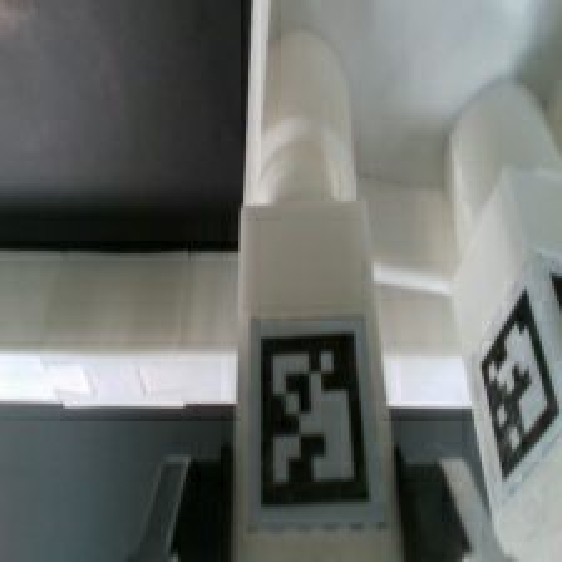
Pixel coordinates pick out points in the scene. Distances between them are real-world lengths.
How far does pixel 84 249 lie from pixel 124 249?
0.017 metres

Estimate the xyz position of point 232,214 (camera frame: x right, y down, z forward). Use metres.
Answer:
(-0.021, -0.014, 0.158)

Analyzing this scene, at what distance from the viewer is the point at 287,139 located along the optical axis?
0.310 feet

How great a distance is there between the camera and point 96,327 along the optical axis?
0.150m

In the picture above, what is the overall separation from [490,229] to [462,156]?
29 mm

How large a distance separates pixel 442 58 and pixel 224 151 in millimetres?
76

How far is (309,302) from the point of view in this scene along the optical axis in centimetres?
7.9

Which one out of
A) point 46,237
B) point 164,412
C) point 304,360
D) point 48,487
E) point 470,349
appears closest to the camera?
point 304,360

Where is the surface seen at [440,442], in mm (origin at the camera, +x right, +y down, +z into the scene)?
(90, 54, 231)

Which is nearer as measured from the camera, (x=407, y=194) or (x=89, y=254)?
(x=407, y=194)

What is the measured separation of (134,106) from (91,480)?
0.163 metres

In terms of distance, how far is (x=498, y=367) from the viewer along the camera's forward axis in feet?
0.330

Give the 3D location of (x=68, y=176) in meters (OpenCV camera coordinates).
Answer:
(-0.082, -0.021, 0.150)

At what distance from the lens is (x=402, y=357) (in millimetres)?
146

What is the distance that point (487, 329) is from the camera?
0.105 m

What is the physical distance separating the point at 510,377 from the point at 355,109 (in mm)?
68

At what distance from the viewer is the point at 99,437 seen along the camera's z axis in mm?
225

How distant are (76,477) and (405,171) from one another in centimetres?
21.7

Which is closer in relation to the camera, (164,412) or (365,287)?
(365,287)

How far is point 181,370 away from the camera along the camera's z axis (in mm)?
151

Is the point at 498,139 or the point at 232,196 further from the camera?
the point at 232,196

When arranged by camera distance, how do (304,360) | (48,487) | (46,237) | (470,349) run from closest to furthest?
1. (304,360)
2. (470,349)
3. (46,237)
4. (48,487)

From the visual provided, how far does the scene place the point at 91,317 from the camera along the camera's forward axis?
0.152 meters
